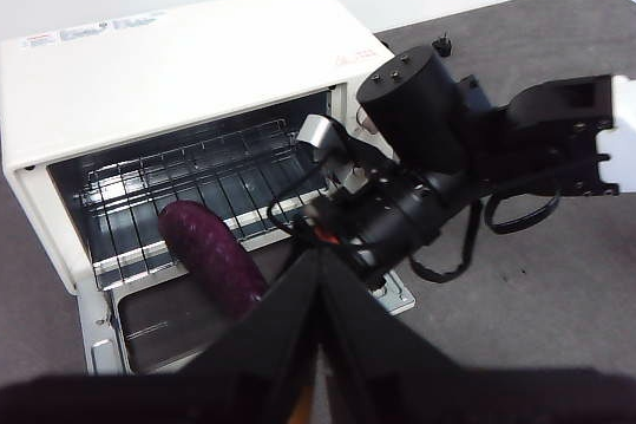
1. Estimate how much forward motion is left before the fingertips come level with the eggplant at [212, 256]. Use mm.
300
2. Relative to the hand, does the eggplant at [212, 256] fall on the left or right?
left
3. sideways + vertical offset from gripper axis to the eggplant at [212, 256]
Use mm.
left by 92 / down by 170
